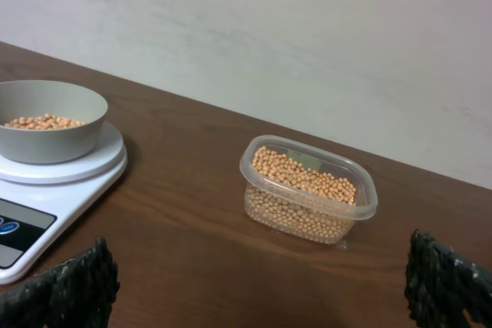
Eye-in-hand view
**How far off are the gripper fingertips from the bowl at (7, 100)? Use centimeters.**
Approx. 36.0 cm.

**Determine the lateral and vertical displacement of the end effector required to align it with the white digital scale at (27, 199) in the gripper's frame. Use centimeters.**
Left 21.1 cm; down 7.2 cm.

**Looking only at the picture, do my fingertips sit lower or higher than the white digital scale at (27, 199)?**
Lower.

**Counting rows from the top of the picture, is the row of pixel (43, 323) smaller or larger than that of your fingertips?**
Larger.

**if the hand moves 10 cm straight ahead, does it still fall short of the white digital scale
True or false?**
True.

